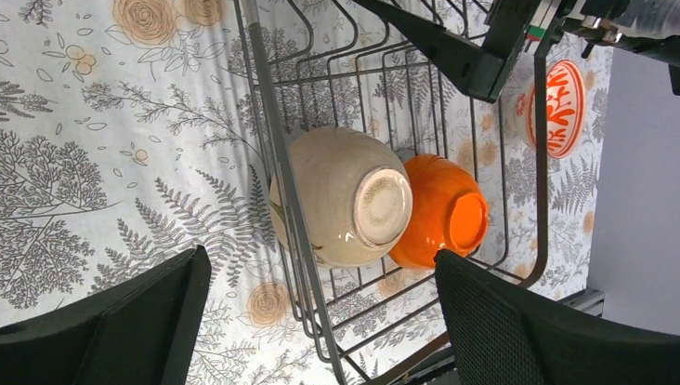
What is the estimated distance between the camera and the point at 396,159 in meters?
0.301

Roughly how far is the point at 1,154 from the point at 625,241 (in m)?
0.903

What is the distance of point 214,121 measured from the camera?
0.973ft

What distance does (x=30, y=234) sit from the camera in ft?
0.772

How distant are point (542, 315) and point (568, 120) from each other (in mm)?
526

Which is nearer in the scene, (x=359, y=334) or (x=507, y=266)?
(x=359, y=334)

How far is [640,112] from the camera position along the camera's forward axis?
28.00 inches

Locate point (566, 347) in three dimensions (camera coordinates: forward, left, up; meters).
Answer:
(0.068, -0.038, -0.026)

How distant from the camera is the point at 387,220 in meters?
0.293

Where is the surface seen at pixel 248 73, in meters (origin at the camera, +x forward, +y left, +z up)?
(0.308, 0.071, 0.092)

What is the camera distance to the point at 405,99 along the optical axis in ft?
1.351

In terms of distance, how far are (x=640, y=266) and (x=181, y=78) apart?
827 mm

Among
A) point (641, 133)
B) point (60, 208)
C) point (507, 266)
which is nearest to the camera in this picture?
point (60, 208)

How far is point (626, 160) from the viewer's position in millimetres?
735

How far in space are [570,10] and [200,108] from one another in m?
0.232

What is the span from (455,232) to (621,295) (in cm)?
61.2

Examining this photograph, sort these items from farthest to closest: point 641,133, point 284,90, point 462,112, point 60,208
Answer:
1. point 641,133
2. point 462,112
3. point 284,90
4. point 60,208

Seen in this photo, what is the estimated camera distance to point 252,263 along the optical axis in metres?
0.328

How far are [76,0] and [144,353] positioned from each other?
241 mm

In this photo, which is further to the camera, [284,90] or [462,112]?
[462,112]

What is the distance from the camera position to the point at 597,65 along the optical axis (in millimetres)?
655

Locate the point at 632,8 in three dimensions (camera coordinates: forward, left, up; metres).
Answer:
(0.182, -0.129, 0.081)

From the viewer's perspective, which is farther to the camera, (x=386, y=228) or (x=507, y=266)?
(x=507, y=266)
